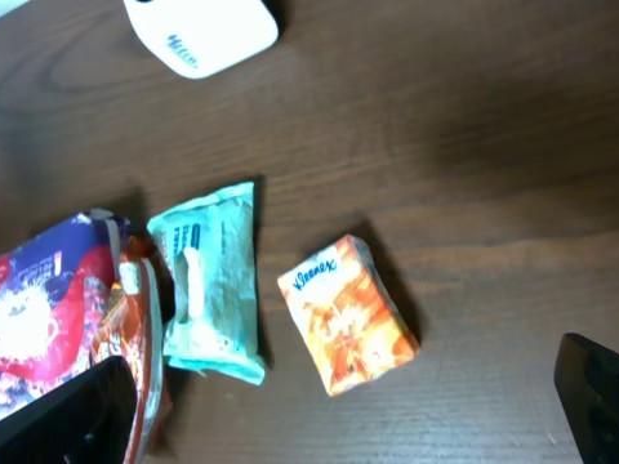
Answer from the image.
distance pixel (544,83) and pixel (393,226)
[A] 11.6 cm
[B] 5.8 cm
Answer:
A
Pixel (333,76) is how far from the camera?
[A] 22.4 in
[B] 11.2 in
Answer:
B
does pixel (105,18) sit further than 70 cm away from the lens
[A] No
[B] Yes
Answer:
A
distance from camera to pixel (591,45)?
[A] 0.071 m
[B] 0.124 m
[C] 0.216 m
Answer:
C
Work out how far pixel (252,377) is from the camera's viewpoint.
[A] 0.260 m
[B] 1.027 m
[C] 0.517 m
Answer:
A
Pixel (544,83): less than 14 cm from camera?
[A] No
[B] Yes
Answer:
A
